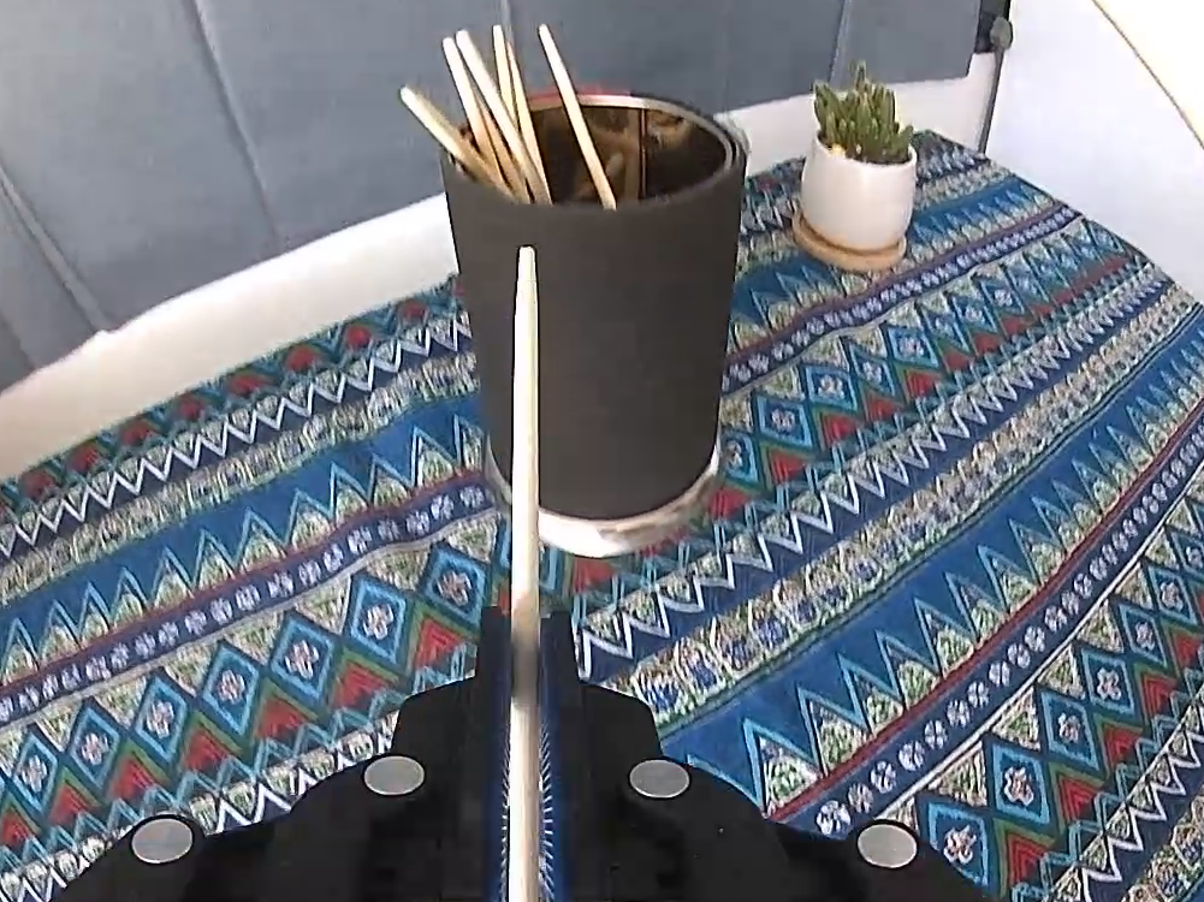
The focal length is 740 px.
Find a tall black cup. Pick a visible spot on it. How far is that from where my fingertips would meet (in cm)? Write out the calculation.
Where the fingertips would meet: at (516, 642), depth: about 13.1 cm
Tall black cup: at (638, 282), depth: about 22.9 cm
Ahead = object depth - fingertip depth = 22.9 - 13.1 = 9.8 cm
Right of the fingertips: about 3.8 cm
Down from the fingertips: about -8.8 cm
Total distance = sqrt(ahead^2 + right^2 + down^2) = sqrt(9.8^2 + 3.8^2 + (-8.8)^2) = 13.7 cm
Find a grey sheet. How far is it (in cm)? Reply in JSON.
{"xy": [29, 5], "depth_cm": 30.5}
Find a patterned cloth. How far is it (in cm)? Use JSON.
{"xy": [1032, 575], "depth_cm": 28.4}
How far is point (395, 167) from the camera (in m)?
0.50
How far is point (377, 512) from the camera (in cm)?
34.6
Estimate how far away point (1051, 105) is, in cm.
65.3
